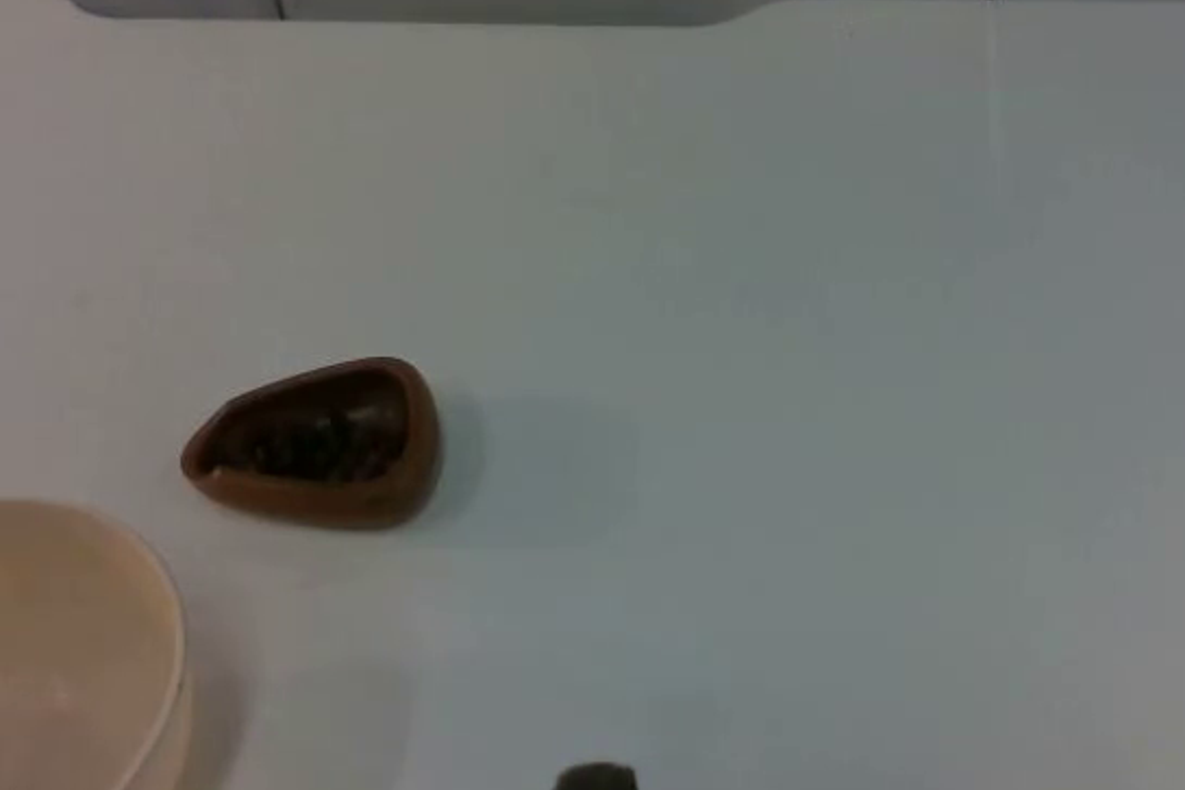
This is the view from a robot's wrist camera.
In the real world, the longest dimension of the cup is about 9.5 centimeters.
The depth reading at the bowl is 45.3 centimeters.
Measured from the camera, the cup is 48.6 centimeters away.
